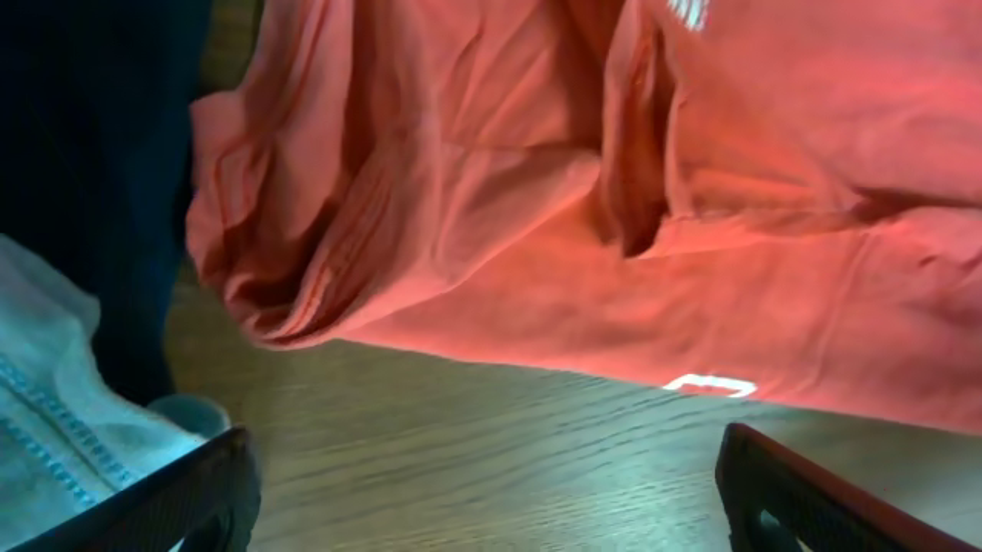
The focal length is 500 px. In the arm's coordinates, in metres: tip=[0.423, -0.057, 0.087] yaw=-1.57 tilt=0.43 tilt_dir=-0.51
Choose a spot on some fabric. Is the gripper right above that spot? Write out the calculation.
Fabric: at (639, 190)
Spot straight below the gripper: (435, 347)
Offset right in the image ≈ 0.079 m
Offset up in the image ≈ 0.060 m
Image right, in the arm's axes = (cos(yaw), sin(yaw)) = (cos(-1.57), sin(-1.57)) = (0.001, -1.000)
Image up, in the arm's axes = (-sin(yaw), cos(yaw)) = (1.000, 0.001)
Move = offset right × image right + offset up × image up = 0.079 × (0.001, -1.000) + 0.060 × (1.000, 0.001) = (0.060, -0.079) m
New position = tip + move = (0.423, -0.057) + (0.060, -0.079) = (0.483, -0.136) m
Length of the move = √(0.060² + (-0.079)²) = 0.099 m
Lined up (within 0.02 m)? 0.099 ≥ 0.02, so no
